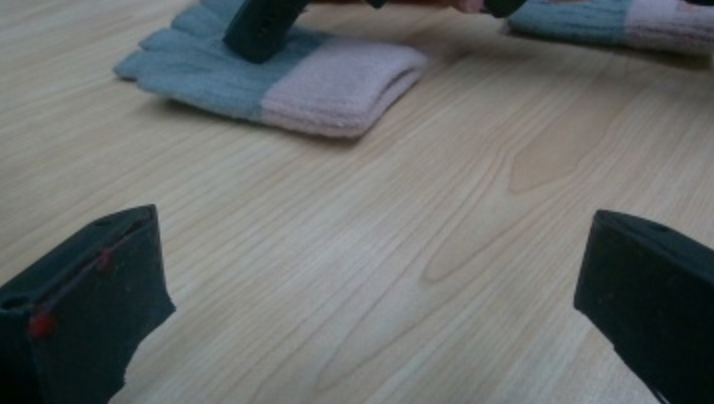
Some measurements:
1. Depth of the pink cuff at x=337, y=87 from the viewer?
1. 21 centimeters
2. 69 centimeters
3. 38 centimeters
1.
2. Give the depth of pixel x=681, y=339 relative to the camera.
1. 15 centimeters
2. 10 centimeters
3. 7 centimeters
3.
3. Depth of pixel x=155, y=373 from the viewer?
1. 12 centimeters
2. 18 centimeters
1.
